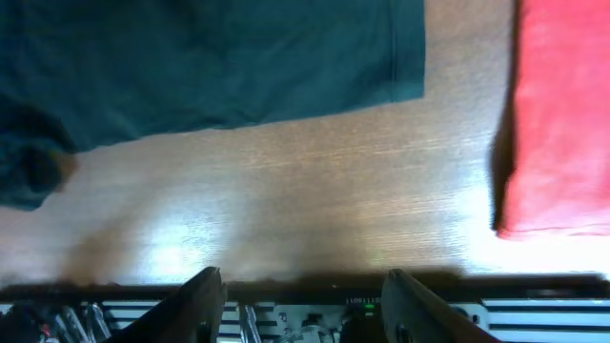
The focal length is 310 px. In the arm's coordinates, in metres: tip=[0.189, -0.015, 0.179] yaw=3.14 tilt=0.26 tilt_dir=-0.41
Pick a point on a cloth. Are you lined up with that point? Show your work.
Cloth: at (558, 191)
Spot straight below the gripper: (354, 143)
Gap right in the picture ≈ 0.149 m
Gap up in the picture ≈ -0.021 m
Picture right, in the arm's axes = (cos(yaw), sin(yaw)) = (cos(3.14), sin(3.14)) = (-1.000, 0.002)
Picture up, in the arm's axes = (-sin(yaw), cos(yaw)) = (-0.002, -1.000)
Move = gap right * picture right + gap up * picture up = 0.149 * (-1.000, 0.002) + (-0.021) * (-0.002, -1.000) = (-0.149, 0.021) m
New position = tip + move = (0.189, -0.015) + (-0.149, 0.021) = (0.040, 0.006) m
Distance to move = sqrt((-0.149)^2 + 0.021^2) = 0.150 m
Lined up (within 0.02 m)? 0.150 >= 0.02, so no
